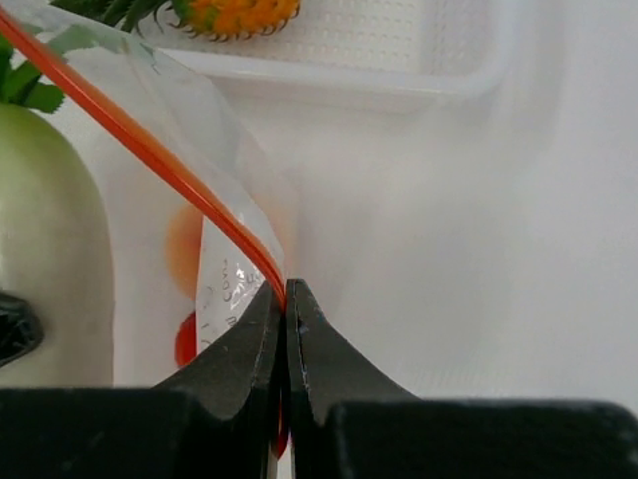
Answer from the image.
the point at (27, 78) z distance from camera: 13.5 cm.
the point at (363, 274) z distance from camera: 37.6 cm.
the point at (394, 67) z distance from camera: 41.3 cm.
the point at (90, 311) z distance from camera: 13.9 cm.
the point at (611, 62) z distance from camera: 42.4 cm.
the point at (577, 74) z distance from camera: 42.0 cm.
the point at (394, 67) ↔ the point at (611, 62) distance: 17.6 cm.
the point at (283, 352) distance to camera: 9.7 cm.
